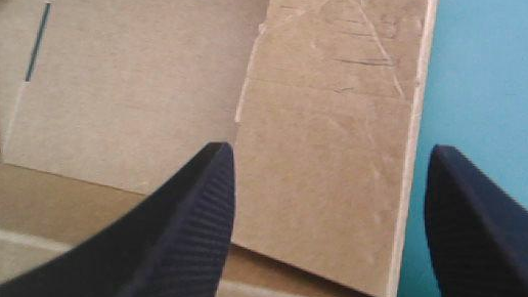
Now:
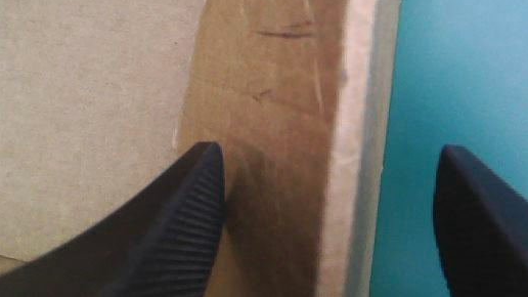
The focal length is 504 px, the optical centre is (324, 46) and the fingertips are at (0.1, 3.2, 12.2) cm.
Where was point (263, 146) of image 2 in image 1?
[352, 113]
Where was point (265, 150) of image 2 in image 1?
[354, 114]
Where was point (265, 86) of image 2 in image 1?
[347, 86]
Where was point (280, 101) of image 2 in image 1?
[364, 93]
